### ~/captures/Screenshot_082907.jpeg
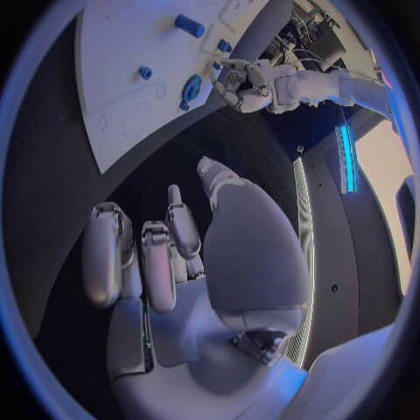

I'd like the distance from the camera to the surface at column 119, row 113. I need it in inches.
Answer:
4.9
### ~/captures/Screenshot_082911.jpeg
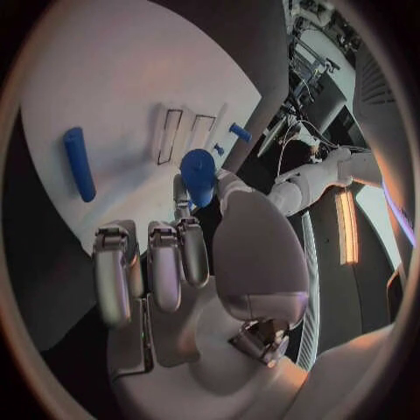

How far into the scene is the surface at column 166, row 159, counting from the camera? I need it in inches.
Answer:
5.2
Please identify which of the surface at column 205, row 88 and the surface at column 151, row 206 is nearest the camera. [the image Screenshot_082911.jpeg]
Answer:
surface at column 205, row 88
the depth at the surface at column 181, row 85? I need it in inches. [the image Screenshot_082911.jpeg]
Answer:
3.5
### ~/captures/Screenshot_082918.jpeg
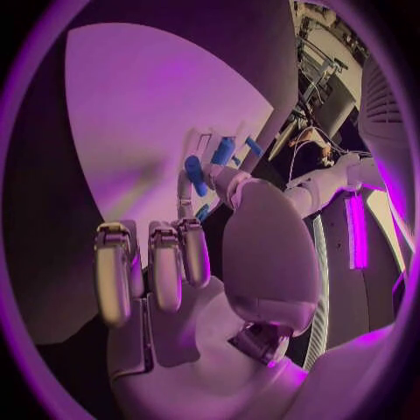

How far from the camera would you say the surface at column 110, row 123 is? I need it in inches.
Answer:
2.2
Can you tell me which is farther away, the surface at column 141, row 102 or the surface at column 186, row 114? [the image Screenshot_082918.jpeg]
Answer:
surface at column 186, row 114
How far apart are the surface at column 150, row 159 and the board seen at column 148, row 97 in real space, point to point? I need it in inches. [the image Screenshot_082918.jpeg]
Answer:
1.9
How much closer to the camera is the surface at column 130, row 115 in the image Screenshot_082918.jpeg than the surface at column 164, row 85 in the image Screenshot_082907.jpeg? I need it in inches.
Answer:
3.9
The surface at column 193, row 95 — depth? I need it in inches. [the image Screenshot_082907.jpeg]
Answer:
9.6
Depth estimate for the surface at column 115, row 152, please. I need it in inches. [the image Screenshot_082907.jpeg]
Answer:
6.7
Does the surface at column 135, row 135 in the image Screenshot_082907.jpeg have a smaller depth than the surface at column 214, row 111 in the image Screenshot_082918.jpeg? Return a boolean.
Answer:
false
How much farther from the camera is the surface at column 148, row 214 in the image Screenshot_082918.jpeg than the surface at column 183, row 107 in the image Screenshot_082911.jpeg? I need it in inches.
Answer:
2.0
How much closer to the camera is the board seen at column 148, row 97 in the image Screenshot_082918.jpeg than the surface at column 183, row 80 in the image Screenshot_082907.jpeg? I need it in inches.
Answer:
5.0
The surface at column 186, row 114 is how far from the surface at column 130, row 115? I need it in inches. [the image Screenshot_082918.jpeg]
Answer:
2.1
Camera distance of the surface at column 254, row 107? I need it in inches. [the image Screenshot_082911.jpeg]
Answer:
9.7
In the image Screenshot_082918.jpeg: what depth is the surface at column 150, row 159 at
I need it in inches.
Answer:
4.1
